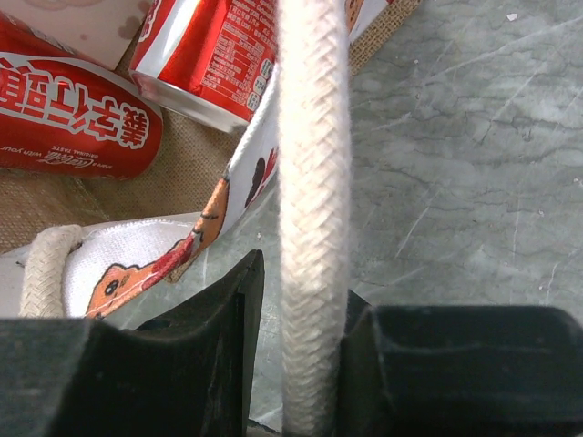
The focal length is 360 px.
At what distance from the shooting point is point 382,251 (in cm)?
19.1

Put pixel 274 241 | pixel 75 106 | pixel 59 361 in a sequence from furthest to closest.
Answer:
1. pixel 274 241
2. pixel 75 106
3. pixel 59 361

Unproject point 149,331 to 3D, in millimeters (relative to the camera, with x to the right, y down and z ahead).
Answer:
(-30, 24, 72)

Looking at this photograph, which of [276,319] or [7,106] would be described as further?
[276,319]

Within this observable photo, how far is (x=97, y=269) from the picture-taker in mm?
94

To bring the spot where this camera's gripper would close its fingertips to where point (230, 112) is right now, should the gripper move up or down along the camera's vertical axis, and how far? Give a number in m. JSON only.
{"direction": "up", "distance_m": 0.064}

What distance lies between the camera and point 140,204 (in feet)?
0.763

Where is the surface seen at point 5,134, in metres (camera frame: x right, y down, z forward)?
(-0.123, -0.034, 0.148)

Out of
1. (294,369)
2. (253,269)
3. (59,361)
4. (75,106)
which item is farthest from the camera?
(75,106)

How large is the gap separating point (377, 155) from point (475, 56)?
0.223 ft

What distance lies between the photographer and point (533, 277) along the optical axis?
0.172 m

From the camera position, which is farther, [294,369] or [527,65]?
[527,65]

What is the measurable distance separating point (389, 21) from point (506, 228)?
12.3 centimetres

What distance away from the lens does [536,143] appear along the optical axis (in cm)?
17.1

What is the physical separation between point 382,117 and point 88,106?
14.8 cm

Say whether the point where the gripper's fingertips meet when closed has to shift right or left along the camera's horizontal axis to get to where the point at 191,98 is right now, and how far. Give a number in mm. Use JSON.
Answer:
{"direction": "left", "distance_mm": 44}

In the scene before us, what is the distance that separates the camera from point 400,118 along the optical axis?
0.188 metres

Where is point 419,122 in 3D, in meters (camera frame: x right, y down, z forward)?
(0.063, -0.049, 0.186)

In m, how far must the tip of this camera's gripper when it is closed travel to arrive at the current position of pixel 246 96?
0.076

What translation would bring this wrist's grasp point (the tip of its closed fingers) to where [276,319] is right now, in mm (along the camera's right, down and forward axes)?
(-10, 43, 59)

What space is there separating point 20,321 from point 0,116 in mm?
152

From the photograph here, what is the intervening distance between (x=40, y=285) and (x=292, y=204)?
0.239ft

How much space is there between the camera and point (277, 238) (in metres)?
0.207

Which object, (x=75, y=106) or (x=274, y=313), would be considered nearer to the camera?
(x=75, y=106)

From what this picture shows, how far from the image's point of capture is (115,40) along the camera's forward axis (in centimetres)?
22.2

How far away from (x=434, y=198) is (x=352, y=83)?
0.076 m

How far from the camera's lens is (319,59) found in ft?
0.208
